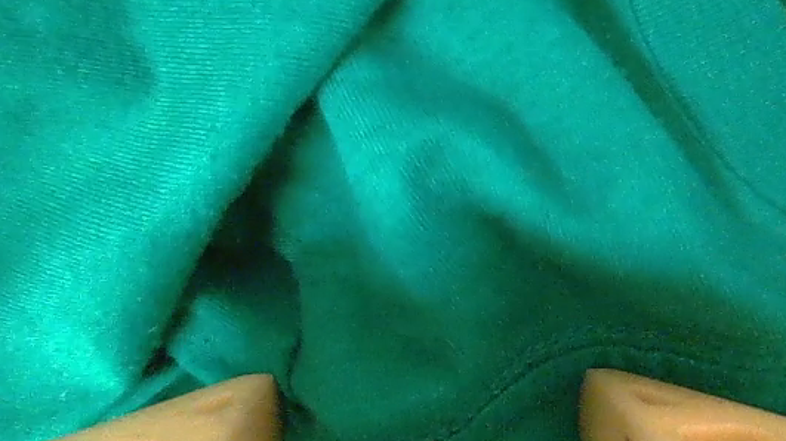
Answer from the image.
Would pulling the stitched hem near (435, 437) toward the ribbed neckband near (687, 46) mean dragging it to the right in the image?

yes

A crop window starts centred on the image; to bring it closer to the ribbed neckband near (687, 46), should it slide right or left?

right

